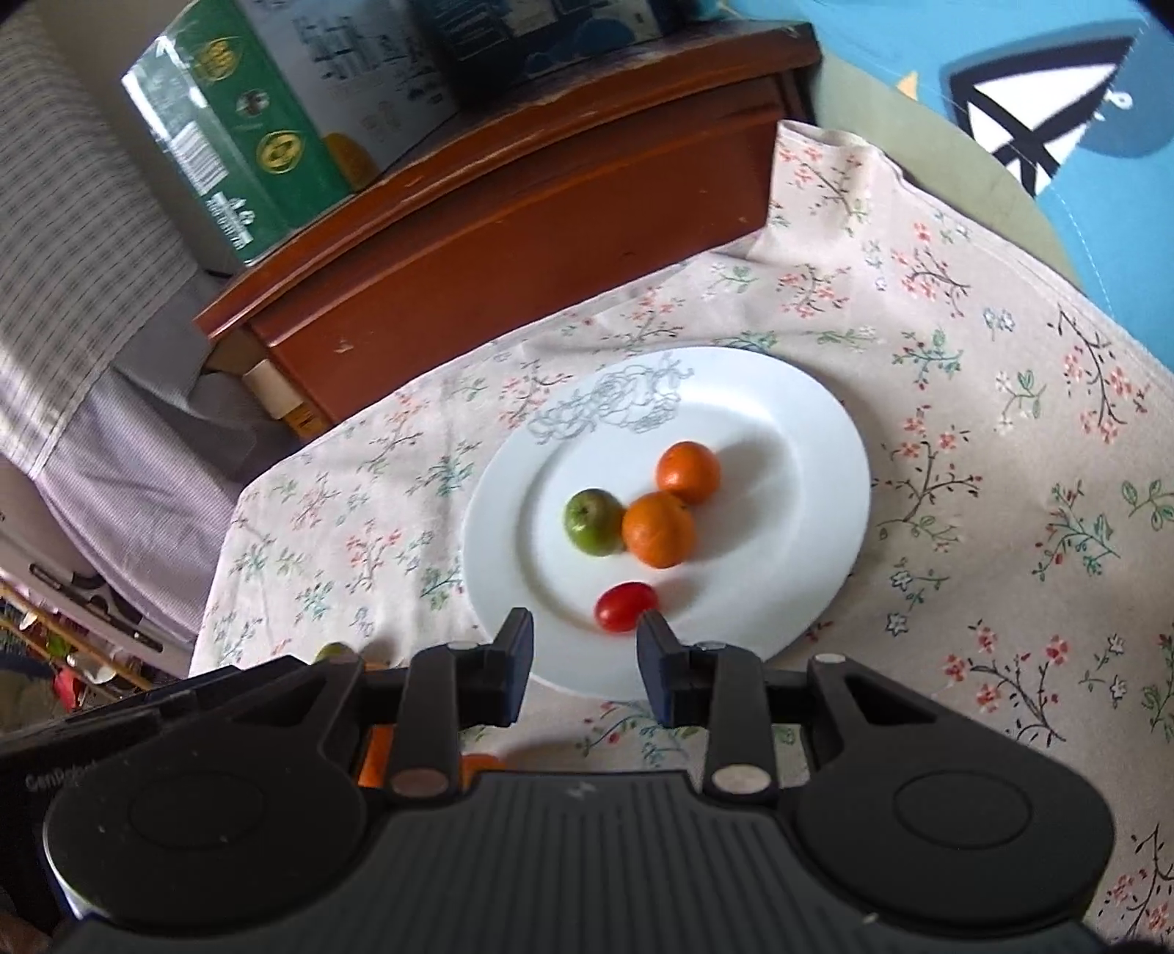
Q: How wide is the orange fruit seen at column 658, row 531, for grasping purposes in centimetres?
A: 3.0 cm
Q: Please report the distance between the lens and the plate seen at column 780, row 534. In centimetres, please.
A: 22.4 cm
Q: From this photo, how wide is the green fruit seen at column 593, row 514 in centimetres?
A: 2.5 cm
